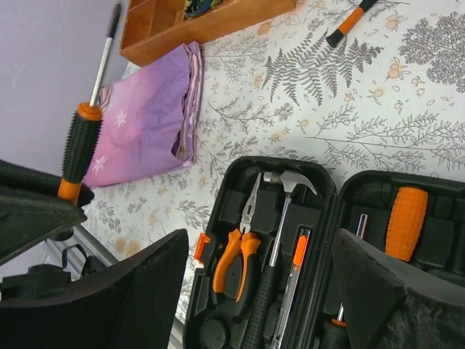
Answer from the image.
### Would the black-and-orange screwdriver located at (86, 121) need a longer hook than the hammer located at (252, 343) to pull it in to the camera?
no

### If every pixel's x is replaced by the image width minus x, which side of the black-and-orange screwdriver located at (86, 121) does the hammer located at (252, 343) land on, left or right?
left

### When a scanner sweeps this picture from top to bottom, does it reach the hammer located at (252, 343) earlier than the black-and-orange screwdriver located at (86, 121)?
no

### In standard pixel coordinates, does the black-and-orange screwdriver located at (86, 121) have a larger x-coordinate than the pliers located at (243, 241)?
no

### Reading the photo as a north-up map, which of the hammer located at (252, 343) or the black-and-orange screwdriver located at (86, 121) would you reach first when walking in from its southern edge?
the hammer

